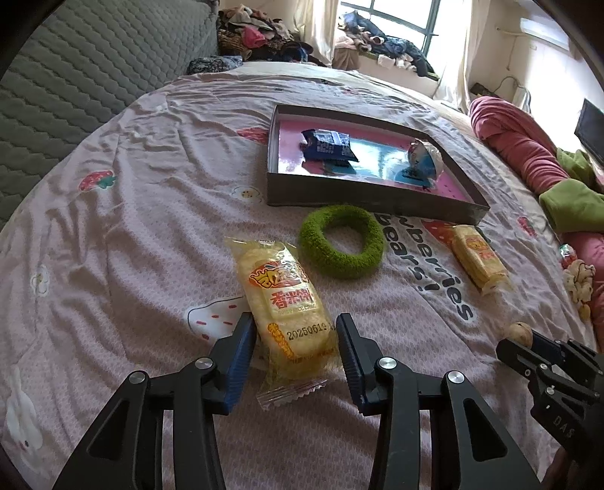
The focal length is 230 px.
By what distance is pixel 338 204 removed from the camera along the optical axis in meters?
0.21

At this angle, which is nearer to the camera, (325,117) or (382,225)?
(382,225)

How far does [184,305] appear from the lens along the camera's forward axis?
139 mm

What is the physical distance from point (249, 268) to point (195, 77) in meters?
0.81

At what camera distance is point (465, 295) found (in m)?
0.17

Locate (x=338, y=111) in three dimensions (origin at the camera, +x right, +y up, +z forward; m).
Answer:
(0.070, 0.261, 0.350)

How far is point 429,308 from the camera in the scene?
0.16 m

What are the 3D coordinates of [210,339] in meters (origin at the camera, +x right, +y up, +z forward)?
(-0.052, -0.047, 0.125)

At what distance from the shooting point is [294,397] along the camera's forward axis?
10.6 centimetres

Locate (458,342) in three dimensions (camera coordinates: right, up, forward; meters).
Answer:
(0.124, -0.065, 0.142)

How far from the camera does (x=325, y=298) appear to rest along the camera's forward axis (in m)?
0.16

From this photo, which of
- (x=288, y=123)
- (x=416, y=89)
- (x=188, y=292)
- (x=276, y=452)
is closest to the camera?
(x=276, y=452)

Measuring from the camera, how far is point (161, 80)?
0.57m

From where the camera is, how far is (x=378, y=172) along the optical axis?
0.29m

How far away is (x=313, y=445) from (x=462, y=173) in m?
0.41

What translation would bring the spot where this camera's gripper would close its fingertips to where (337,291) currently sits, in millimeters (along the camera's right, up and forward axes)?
(28, 11, 35)

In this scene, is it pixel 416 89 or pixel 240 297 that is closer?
pixel 240 297

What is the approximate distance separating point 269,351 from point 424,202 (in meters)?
0.23

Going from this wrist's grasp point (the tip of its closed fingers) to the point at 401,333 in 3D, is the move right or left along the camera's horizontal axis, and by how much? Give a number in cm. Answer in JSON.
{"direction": "right", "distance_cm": 7.2}

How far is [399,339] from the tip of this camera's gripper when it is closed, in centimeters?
7.4

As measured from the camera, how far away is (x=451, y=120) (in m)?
0.74

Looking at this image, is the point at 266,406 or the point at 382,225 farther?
the point at 382,225

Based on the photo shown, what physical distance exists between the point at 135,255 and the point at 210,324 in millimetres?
91

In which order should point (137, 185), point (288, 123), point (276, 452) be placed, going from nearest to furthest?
point (276, 452), point (137, 185), point (288, 123)

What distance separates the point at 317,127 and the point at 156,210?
29.1cm

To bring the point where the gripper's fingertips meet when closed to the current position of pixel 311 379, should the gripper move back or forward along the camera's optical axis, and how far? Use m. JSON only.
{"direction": "back", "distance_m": 0.022}

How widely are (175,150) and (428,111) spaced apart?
2.952 ft
